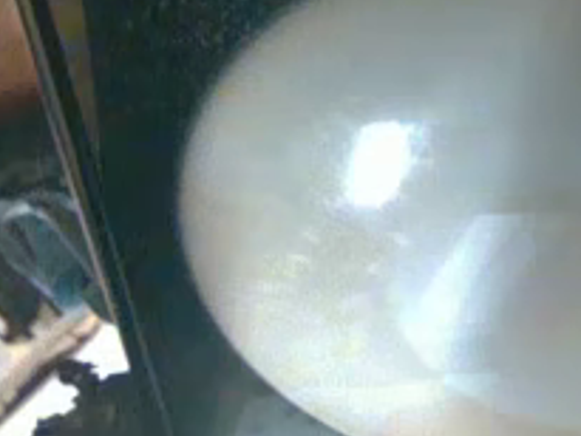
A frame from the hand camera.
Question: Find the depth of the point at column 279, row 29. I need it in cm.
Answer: Its depth is about 6.8 centimeters.

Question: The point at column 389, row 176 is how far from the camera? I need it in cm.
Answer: The point at column 389, row 176 sits about 7.3 centimeters away.

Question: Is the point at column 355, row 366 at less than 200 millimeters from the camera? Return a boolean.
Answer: True

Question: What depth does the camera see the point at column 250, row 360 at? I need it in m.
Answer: The depth is 0.088 meters.

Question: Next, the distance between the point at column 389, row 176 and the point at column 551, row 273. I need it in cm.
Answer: Around 1.6 centimeters.

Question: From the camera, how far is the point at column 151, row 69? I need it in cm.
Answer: I'd estimate 7.3 centimeters.

